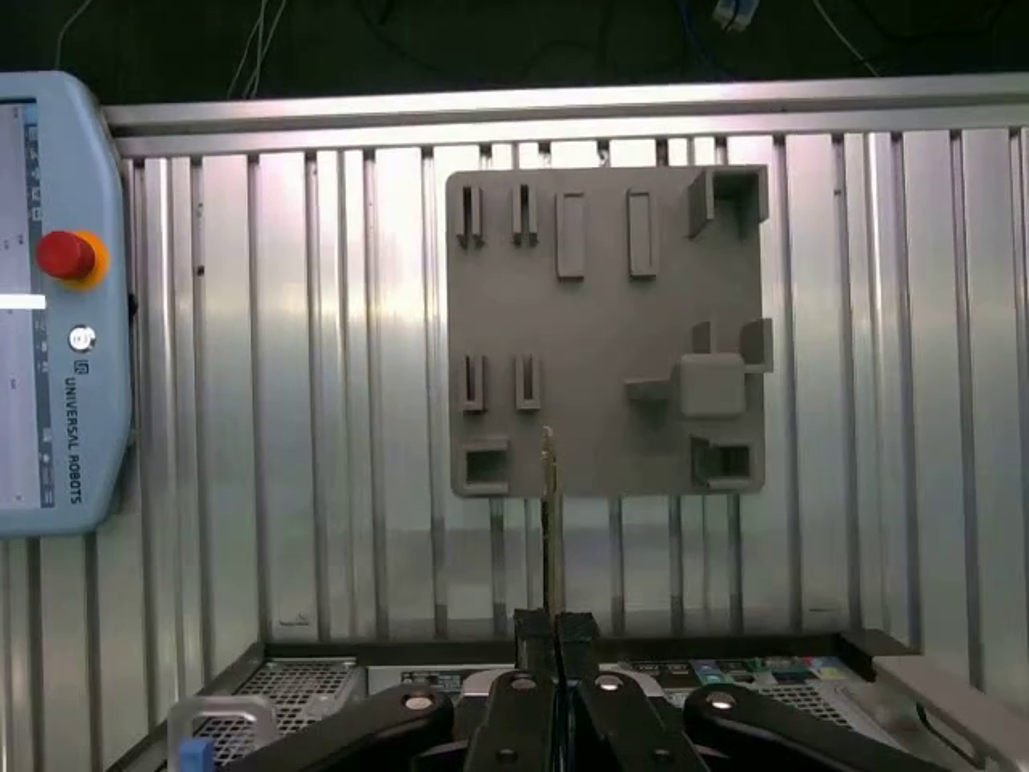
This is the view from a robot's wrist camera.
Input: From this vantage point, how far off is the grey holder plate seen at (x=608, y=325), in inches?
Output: 16.6in
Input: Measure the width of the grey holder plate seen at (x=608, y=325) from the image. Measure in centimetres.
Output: 20.1cm
